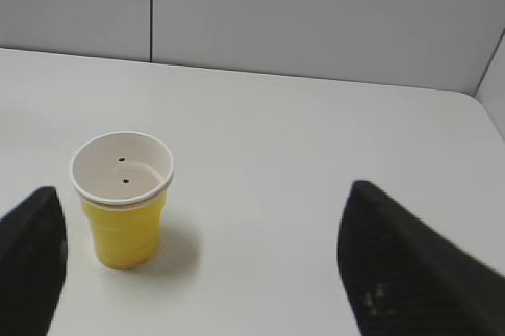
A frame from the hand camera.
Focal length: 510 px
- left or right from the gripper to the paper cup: Left
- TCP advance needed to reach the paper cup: 23.8 centimetres
